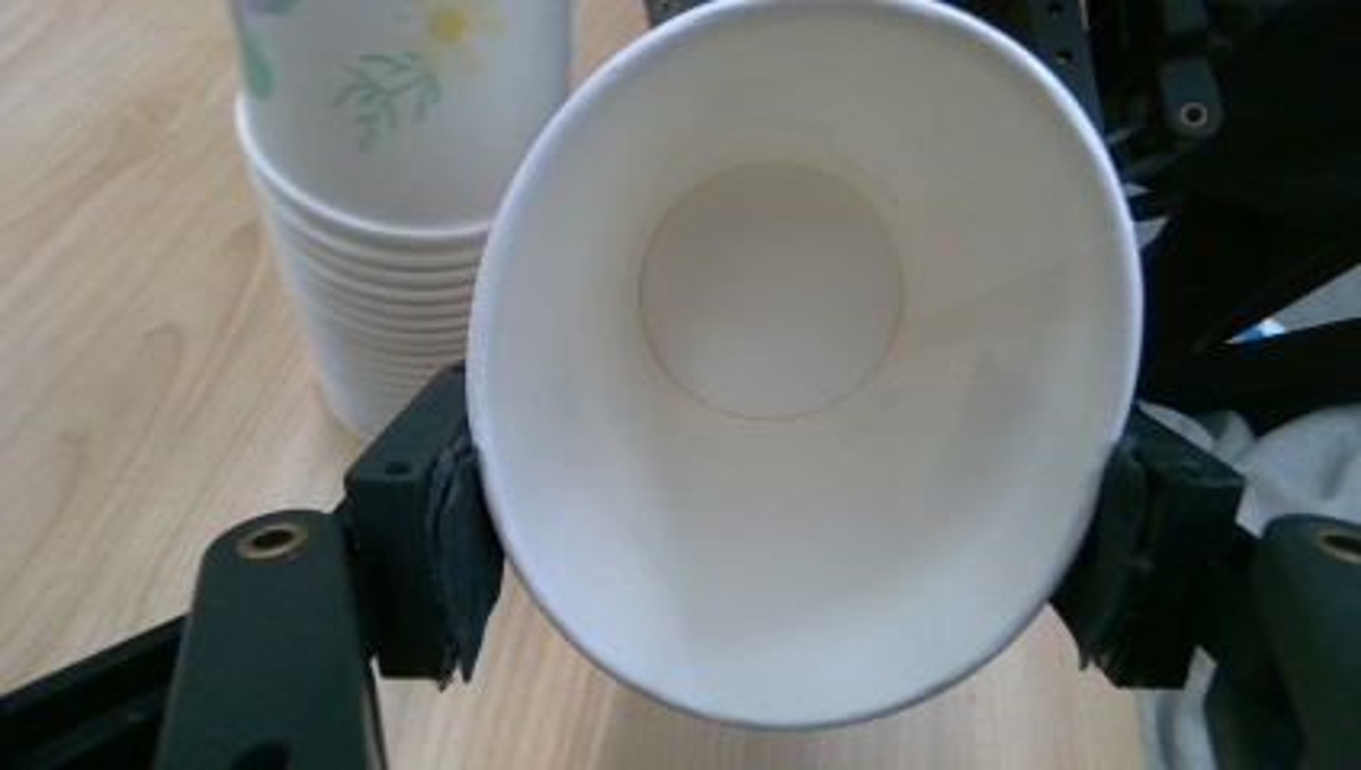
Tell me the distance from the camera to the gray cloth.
The depth is 0.289 m.
